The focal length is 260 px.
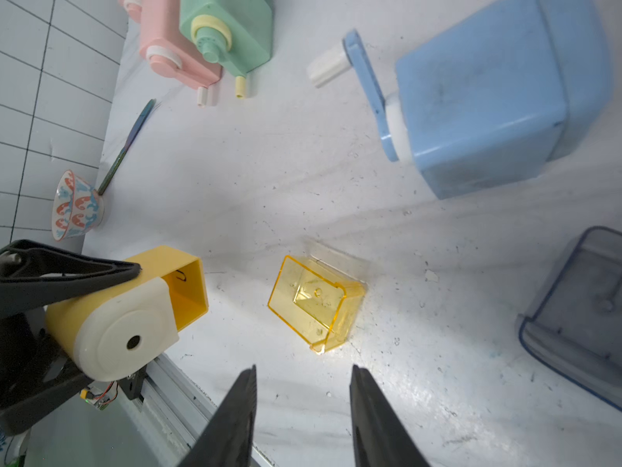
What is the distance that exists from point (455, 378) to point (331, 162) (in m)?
0.17

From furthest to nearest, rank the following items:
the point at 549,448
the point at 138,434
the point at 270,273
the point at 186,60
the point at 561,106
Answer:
1. the point at 138,434
2. the point at 186,60
3. the point at 270,273
4. the point at 549,448
5. the point at 561,106

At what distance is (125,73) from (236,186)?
41.9cm

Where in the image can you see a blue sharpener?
(498, 92)

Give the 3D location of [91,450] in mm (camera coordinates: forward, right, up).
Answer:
(399, -345, -317)

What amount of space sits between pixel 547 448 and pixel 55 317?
0.28 m

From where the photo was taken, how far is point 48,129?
19.25 inches

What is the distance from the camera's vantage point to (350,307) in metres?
0.19

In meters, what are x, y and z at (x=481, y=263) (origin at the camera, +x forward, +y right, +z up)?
(0.160, 0.103, -0.017)

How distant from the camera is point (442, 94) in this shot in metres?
0.11

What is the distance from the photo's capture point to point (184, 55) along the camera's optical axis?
0.28 metres

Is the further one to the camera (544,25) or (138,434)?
(138,434)

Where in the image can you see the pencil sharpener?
(184, 283)

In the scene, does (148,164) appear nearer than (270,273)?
No

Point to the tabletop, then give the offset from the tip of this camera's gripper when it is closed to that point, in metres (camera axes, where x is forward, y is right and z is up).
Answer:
(306, 181), offset (0.140, -0.003, 0.094)

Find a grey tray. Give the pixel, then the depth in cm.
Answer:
(607, 323), 13.0 cm

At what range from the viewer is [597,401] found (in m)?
0.13

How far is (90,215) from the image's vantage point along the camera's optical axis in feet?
1.47

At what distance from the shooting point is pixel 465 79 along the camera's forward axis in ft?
0.34

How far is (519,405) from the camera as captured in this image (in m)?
0.14

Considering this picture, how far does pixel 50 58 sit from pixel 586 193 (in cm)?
77.4
